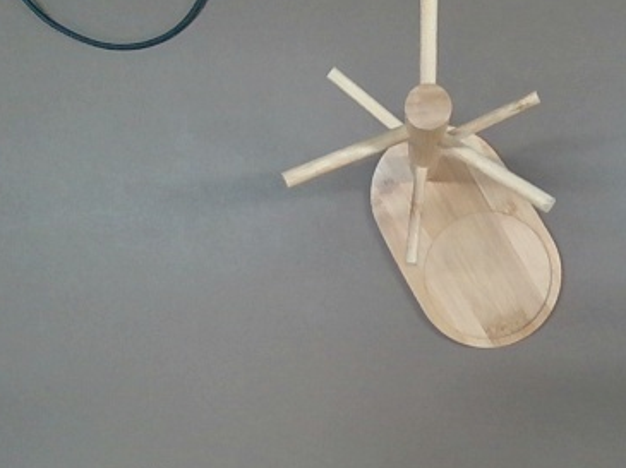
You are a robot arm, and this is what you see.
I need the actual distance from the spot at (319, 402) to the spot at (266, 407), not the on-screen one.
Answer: ~0.051 metres
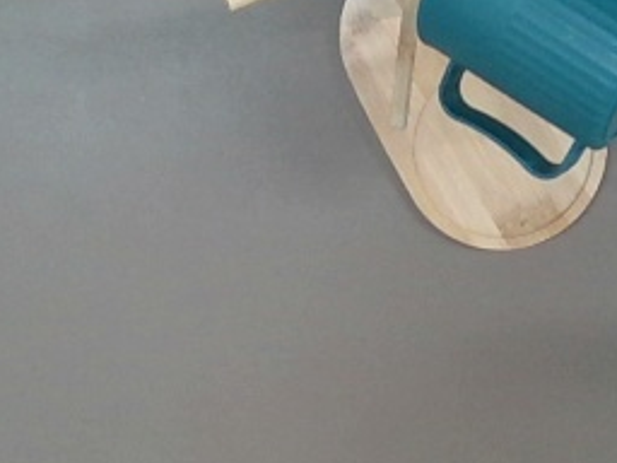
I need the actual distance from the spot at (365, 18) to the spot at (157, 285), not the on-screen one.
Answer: ~0.233 metres
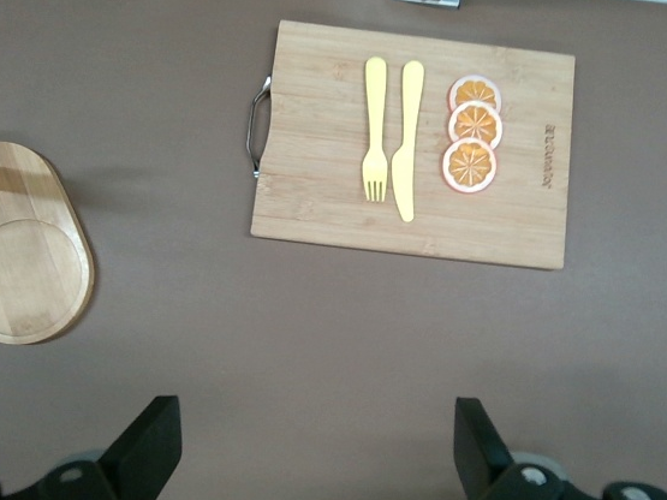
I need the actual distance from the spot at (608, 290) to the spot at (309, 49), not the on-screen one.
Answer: ~0.415 metres
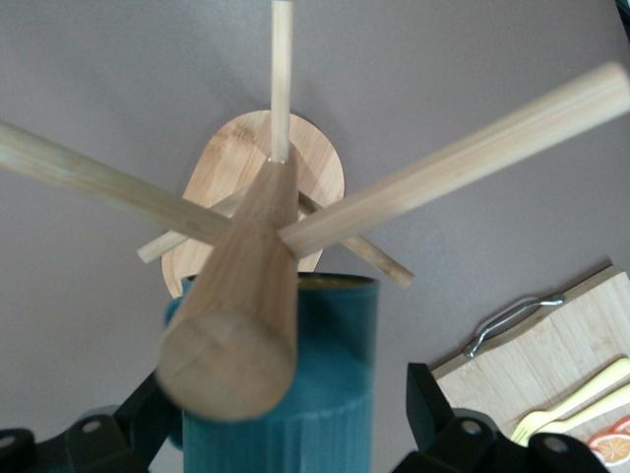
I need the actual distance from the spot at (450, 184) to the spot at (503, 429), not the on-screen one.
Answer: ~0.472 metres
